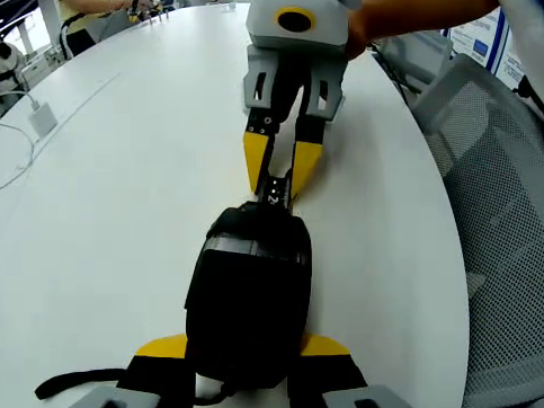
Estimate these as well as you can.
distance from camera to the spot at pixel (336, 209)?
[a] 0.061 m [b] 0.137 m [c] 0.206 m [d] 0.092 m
[c] 0.206 m
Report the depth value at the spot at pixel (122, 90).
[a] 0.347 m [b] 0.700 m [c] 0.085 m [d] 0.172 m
[a] 0.347 m
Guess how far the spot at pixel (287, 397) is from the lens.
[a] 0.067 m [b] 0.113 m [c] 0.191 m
[b] 0.113 m
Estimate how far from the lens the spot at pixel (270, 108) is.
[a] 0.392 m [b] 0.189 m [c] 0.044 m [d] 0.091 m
[b] 0.189 m
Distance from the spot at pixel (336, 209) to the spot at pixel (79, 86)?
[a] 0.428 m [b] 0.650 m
[b] 0.650 m
